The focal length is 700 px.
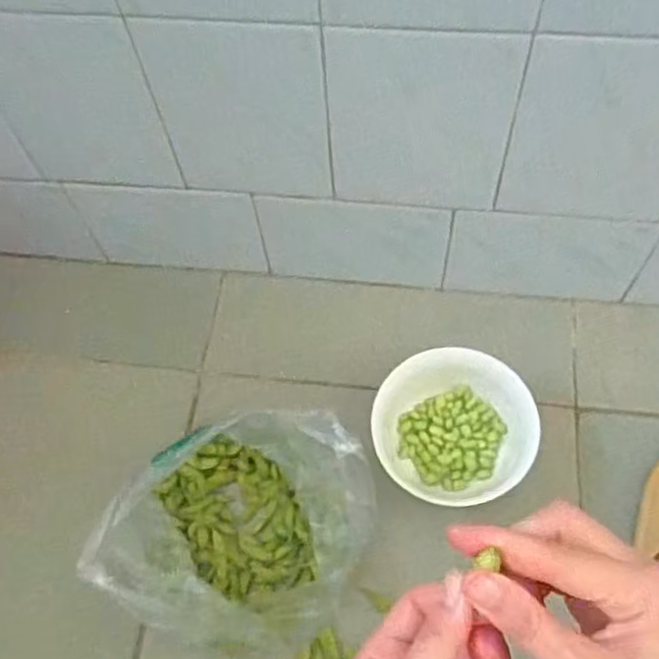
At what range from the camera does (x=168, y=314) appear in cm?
79.3

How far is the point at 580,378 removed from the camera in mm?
731

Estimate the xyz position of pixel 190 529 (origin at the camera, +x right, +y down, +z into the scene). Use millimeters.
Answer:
(-132, 190, 660)

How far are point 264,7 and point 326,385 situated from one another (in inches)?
15.16

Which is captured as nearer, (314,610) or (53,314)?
(314,610)

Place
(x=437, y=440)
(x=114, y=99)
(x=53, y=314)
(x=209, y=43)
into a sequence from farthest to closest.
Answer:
(x=53, y=314) → (x=437, y=440) → (x=114, y=99) → (x=209, y=43)

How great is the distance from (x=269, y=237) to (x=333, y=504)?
288 mm

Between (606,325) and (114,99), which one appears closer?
(114,99)

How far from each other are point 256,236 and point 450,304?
225mm

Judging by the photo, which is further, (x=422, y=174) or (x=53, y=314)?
(x=53, y=314)

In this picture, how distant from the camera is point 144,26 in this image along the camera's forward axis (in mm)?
523

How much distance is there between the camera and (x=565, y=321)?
746 millimetres

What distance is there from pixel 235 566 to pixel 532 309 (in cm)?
40.5

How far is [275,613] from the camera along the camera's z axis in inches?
24.44

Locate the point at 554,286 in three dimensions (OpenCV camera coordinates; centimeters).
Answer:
(23.9, -4.6, 74.0)

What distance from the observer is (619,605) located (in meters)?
0.269

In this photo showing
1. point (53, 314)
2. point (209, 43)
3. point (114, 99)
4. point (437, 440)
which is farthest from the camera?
point (53, 314)

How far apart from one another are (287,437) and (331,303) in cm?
18.9

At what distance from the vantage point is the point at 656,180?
0.586 meters

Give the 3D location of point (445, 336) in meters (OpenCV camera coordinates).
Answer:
(0.127, 0.008, 0.760)

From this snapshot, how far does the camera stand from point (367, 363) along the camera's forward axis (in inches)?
29.77

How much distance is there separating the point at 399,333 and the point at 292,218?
0.174 metres

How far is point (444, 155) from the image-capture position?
0.599 m
